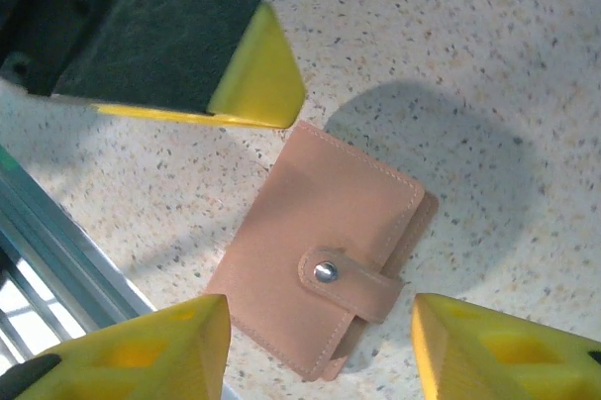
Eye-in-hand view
Query: whats the distance gripper tips -> the strap
Use centimetres. Tell me briefly.
Result: My estimate: 7.8 centimetres.
